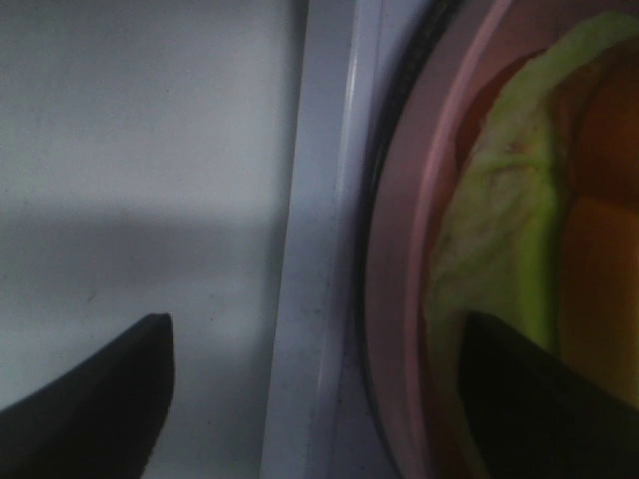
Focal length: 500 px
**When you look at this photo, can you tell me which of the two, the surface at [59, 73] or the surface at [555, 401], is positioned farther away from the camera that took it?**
surface at [59, 73]

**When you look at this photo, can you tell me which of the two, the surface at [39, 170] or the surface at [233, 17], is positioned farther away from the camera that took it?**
surface at [233, 17]

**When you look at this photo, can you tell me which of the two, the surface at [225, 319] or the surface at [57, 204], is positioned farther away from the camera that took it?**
surface at [225, 319]

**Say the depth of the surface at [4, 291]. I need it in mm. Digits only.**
149

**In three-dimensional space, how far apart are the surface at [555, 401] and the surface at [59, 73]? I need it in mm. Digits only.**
154

